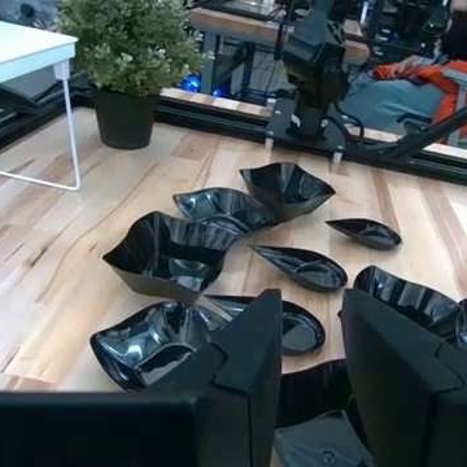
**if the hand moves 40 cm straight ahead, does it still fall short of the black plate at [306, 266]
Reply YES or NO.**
NO.

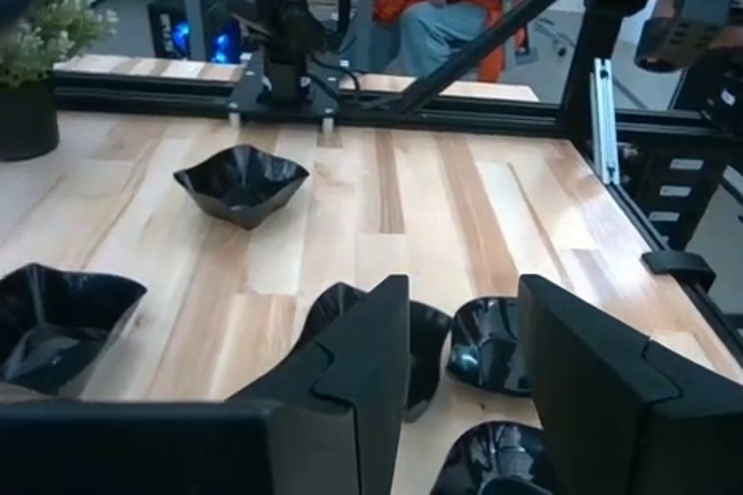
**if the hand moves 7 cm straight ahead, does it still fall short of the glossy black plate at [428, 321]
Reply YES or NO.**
YES.

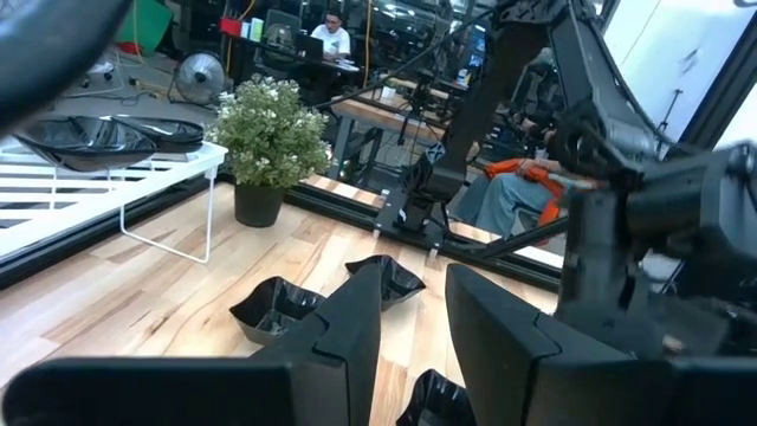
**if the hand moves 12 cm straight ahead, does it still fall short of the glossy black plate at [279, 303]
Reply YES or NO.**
YES.

